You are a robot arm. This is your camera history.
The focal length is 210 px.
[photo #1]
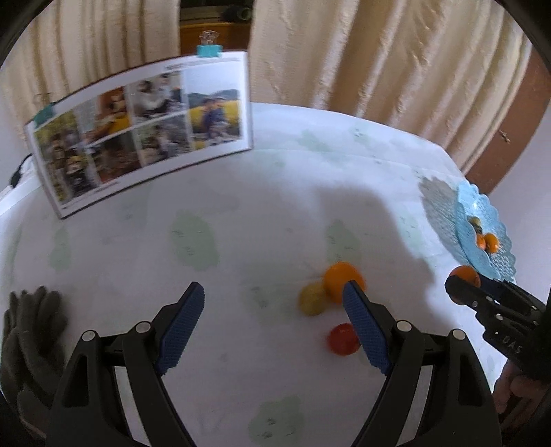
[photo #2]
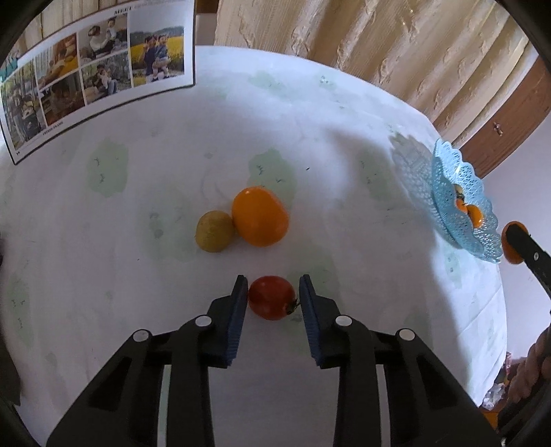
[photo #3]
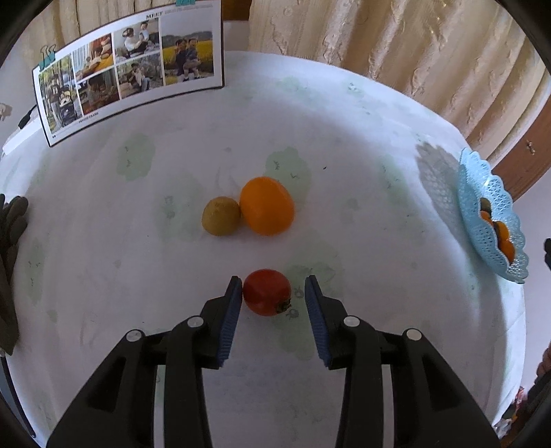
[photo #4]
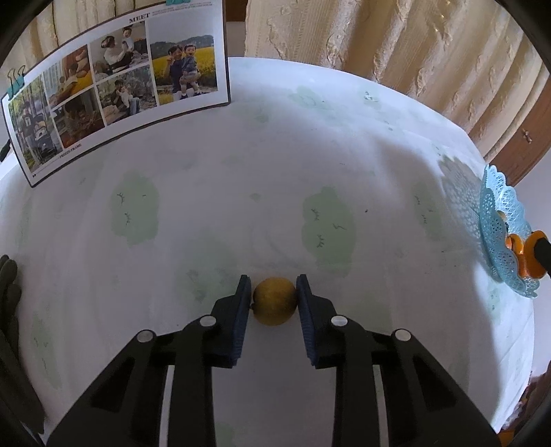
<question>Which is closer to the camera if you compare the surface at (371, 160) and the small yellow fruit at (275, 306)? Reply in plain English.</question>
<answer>The small yellow fruit at (275, 306).</answer>
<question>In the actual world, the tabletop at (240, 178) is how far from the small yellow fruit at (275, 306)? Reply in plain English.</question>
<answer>They're about 10.3 cm apart.</answer>
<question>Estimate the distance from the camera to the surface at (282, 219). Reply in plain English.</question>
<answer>Maybe 15.3 cm.</answer>
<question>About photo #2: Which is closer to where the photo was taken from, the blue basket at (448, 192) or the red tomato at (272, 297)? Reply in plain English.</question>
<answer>I'd say the red tomato.</answer>
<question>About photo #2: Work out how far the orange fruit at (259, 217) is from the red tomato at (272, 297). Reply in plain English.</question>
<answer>About 5.0 cm apart.</answer>
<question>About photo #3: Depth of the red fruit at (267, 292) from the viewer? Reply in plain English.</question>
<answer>Close to 11.5 cm.</answer>
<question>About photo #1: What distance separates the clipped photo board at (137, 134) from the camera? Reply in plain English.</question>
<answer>It's about 18.9 cm away.</answer>
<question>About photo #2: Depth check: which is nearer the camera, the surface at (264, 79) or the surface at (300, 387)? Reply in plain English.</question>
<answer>It's the surface at (300, 387).</answer>
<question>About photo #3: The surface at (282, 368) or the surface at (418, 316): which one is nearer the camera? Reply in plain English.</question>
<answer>The surface at (282, 368) sits closer.</answer>
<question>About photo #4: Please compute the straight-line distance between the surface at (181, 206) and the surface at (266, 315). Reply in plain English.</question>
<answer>About 9.9 cm.</answer>
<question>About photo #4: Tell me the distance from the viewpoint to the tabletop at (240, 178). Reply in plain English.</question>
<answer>Looks like 16.5 cm.</answer>
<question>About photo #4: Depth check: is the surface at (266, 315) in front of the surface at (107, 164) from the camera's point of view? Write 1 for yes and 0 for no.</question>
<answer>1</answer>
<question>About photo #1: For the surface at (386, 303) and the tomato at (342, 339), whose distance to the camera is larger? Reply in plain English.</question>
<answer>The surface at (386, 303), it's more distant.</answer>
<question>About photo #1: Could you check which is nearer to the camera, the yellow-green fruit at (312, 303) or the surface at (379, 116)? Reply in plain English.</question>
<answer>It's the yellow-green fruit at (312, 303).</answer>
